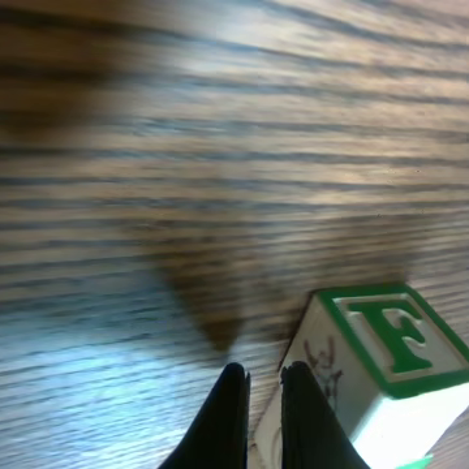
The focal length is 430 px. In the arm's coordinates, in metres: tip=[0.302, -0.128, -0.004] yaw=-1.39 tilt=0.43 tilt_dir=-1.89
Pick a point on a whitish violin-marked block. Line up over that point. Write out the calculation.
Whitish violin-marked block: pixel (401, 373)
Going straight down, the gripper lands at: (243, 356)
Gap right in the picture ≈ 0.024 m
Gap up in the picture ≈ 0.014 m (measured parallel to the ground, though from here the point appears below the landing spot)
Picture right, in the arm's axes = (cos(yaw), sin(yaw)) = (cos(-1.39), sin(-1.39)) = (0.180, -0.984)
Picture up, in the arm's axes = (-sin(yaw), cos(yaw)) = (0.984, 0.180)
Move = gap right · picture right + gap up · picture up = 0.024 · (0.180, -0.984) + 0.014 · (0.984, 0.180) = (0.018, -0.021) m
Target = tip + move = (0.302, -0.128) + (0.018, -0.021) = (0.320, -0.149) m
Distance to move = √(0.018² + (-0.021)²) = 0.028 m
Lined up already (within 0.02 m)? 0.028 ≥ 0.02, so no
